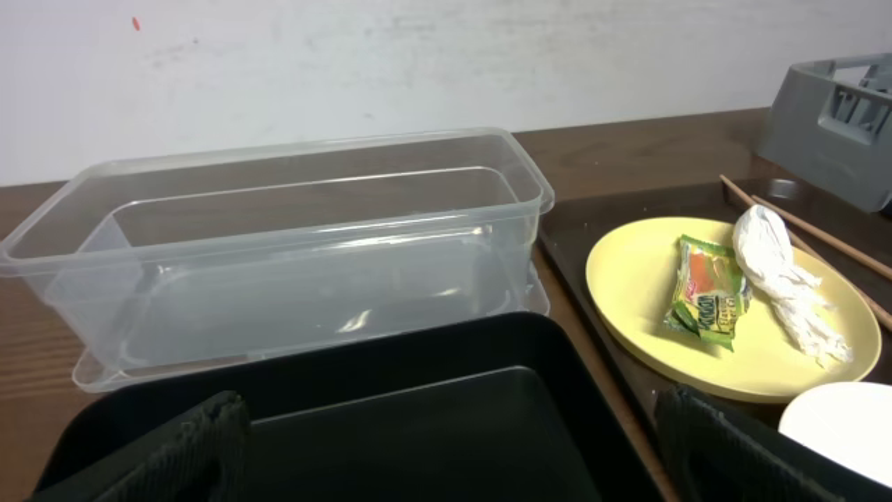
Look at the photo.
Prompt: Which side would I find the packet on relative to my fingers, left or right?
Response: Right.

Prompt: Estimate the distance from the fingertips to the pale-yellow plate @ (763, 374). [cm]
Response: 27.6 centimetres.

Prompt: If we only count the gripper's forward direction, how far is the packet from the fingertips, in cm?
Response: 20.2 centimetres.

